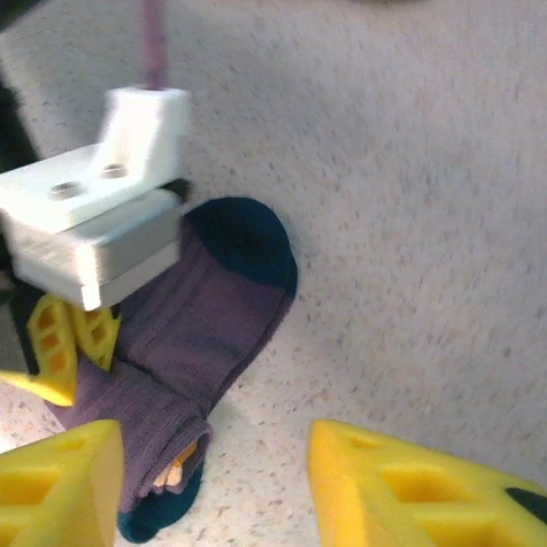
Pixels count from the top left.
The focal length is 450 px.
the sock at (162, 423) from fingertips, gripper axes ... Left: 2 centimeters, down: 8 centimeters and forward: 8 centimeters
